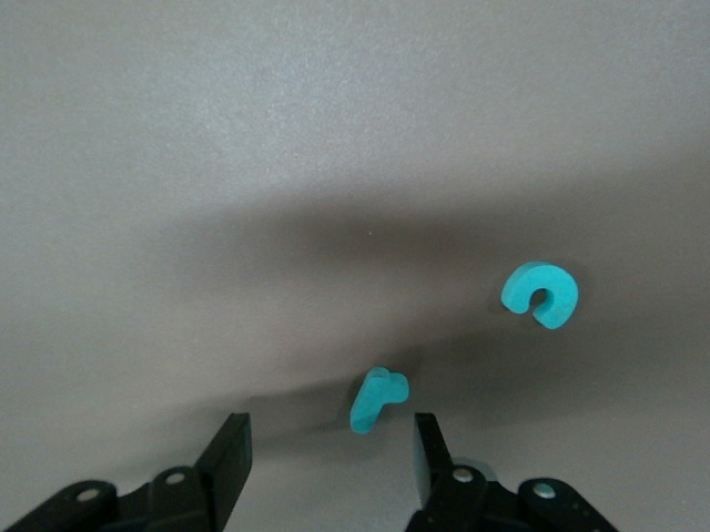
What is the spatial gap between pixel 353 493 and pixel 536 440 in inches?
3.06

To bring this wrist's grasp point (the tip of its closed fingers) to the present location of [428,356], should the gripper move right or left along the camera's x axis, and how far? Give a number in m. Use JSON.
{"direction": "right", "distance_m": 0.037}

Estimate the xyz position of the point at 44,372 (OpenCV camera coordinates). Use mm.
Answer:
(-118, 39, 161)

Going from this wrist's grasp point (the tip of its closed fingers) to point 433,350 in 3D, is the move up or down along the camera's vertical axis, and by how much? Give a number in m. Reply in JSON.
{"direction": "up", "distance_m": 0.032}

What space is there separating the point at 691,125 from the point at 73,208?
0.22 m

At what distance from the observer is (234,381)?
0.537ft

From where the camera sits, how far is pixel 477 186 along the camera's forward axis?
150 millimetres

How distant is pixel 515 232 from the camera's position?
0.505 ft

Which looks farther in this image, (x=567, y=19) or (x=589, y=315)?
(x=589, y=315)

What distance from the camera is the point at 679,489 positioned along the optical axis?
18.0 cm

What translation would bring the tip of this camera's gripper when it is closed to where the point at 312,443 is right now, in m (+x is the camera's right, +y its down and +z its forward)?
(-0.008, 0.007, 0.006)

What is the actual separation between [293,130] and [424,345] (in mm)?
91

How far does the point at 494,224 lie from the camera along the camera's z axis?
0.502 ft

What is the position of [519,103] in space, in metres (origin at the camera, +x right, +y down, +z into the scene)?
(0.054, -0.057, 0.144)

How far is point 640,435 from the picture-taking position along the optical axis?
0.17 metres

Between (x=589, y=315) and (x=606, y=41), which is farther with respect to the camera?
(x=589, y=315)

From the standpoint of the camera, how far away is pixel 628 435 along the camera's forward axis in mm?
174

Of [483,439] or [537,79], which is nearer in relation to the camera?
[537,79]

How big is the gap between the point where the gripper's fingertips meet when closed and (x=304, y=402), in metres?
0.01

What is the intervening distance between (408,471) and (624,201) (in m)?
0.13

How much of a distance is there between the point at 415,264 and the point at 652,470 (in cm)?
13.6

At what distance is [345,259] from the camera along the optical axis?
0.15 metres

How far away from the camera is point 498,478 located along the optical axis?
17.7 centimetres

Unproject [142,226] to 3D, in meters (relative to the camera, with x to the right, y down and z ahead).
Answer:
(-0.076, -0.015, 0.150)

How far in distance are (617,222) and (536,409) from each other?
78mm
